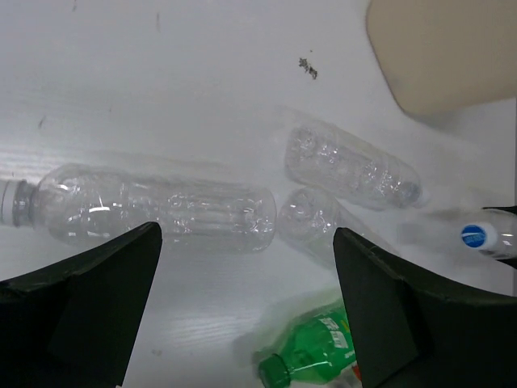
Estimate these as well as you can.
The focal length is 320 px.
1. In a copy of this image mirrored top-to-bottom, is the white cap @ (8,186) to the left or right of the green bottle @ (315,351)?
left
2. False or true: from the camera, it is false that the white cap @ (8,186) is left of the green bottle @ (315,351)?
false
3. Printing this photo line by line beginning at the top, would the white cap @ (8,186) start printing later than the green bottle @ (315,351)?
no
